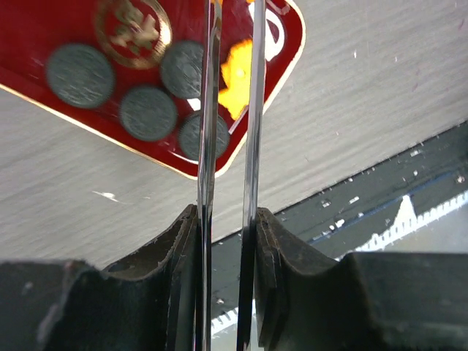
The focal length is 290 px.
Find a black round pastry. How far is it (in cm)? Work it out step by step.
Position in the image: (80, 72)
Edge pixels: (80, 44), (80, 107)
Apparent size = 107 - 44 = 63 px
Real size ≈ 4.5 cm
Distance = focal length × real size / apparent size = 290 × 4.5 / 63 = 20.7 cm
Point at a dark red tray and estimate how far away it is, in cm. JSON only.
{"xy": [34, 27], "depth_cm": 20.0}
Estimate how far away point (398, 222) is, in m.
0.383
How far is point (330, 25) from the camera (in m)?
0.259
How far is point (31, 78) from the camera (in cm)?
21.0
